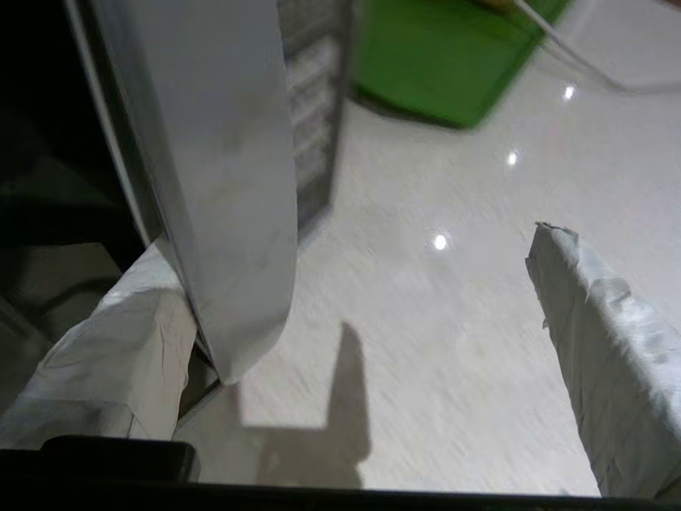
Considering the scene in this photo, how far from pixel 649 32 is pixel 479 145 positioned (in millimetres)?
271

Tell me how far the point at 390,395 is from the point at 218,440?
0.314ft

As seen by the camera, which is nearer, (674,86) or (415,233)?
(415,233)

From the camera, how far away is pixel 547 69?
1.365 ft

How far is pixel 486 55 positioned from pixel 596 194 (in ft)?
0.522

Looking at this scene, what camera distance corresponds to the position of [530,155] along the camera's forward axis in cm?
36.6

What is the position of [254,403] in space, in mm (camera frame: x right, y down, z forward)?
(-47, 81, 247)

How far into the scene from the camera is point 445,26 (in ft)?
1.372

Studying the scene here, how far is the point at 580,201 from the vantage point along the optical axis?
0.351 m

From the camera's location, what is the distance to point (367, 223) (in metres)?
0.314

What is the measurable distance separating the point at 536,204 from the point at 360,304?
0.531 ft

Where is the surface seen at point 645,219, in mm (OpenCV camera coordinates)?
(236, -28, 353)

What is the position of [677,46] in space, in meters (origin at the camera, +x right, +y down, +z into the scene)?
(0.342, -0.212, 0.462)

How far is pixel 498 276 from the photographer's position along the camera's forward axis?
30.4cm

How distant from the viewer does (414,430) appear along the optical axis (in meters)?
0.247

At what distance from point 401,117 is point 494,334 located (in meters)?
0.187

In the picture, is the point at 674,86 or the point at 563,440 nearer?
the point at 563,440

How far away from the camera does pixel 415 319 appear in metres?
0.282

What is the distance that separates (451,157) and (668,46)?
0.299 meters

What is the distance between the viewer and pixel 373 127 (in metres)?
0.357
